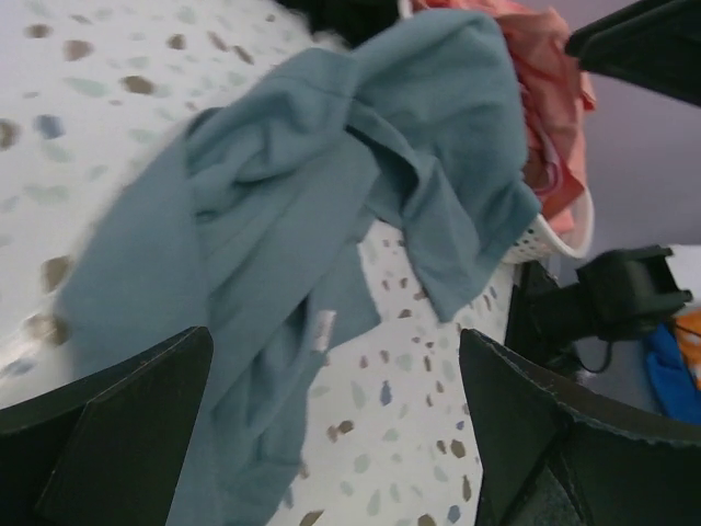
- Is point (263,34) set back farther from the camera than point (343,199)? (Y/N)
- Y.
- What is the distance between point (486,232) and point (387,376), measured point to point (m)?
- Approximately 0.213m.
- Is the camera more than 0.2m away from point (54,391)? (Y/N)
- N.
